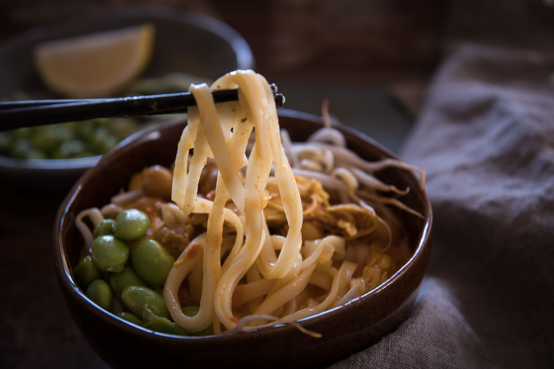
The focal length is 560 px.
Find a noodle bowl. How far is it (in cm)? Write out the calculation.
Pixel: (264, 217)
Edge pixels: (81, 212), (405, 242)
Size in pixels = √((405 − 81)² + (242 − 212)²) = 325 px
Real size ≈ 10.7 cm
Distance = focal length × real size / size in pixels = 560 × 10.7 / 325 = 18.4 cm
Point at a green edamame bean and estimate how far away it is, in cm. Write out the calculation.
Pixel: (152, 261)
Edge pixels: (140, 241), (164, 283)
Size in pixels = √((164 − 140)² + (283 − 241)²) = 48 px
Real size ≈ 1.6 cm
Distance = focal length × real size / size in pixels = 560 × 1.6 / 48 = 18.7 cm
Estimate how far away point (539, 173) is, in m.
0.24
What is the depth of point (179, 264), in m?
0.18
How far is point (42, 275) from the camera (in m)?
0.25
